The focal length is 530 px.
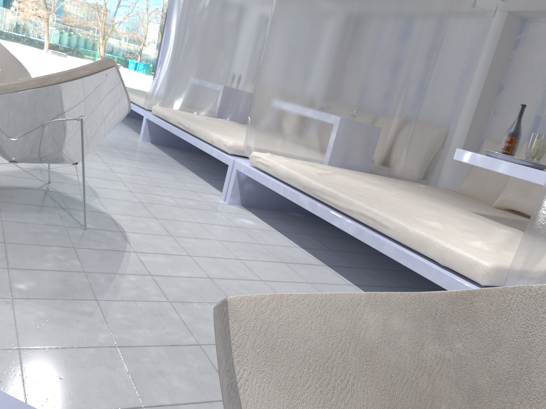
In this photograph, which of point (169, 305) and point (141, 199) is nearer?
point (169, 305)

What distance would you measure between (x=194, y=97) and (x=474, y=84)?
9.13ft

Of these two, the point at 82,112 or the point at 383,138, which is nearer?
the point at 82,112

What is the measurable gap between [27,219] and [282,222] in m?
1.64

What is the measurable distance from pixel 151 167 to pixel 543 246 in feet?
10.1

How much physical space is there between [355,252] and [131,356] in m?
1.96

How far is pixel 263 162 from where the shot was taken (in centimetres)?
329

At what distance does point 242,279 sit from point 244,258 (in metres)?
0.29

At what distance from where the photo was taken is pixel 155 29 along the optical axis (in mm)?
9659

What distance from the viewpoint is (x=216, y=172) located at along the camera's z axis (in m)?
4.75

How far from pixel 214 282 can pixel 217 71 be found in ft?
13.0

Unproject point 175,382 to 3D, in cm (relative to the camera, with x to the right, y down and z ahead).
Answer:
(-25, 46, 136)

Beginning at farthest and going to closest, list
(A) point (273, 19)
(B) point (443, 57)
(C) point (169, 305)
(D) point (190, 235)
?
(B) point (443, 57) > (A) point (273, 19) > (D) point (190, 235) > (C) point (169, 305)

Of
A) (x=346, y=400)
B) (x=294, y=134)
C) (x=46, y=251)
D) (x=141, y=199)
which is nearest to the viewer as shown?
(x=346, y=400)

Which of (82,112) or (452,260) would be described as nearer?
(452,260)

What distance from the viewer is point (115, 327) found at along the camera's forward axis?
1564 millimetres

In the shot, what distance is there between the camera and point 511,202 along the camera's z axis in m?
3.75

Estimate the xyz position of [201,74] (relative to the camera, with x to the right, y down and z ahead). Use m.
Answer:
(-0.76, -1.37, 5.57)

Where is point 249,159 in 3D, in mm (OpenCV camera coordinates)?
(-169, -321, 3784)

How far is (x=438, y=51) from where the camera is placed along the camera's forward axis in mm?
4146

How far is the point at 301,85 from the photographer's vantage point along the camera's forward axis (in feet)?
11.9

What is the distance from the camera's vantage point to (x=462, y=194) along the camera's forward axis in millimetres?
4229

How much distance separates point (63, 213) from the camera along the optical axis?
249cm
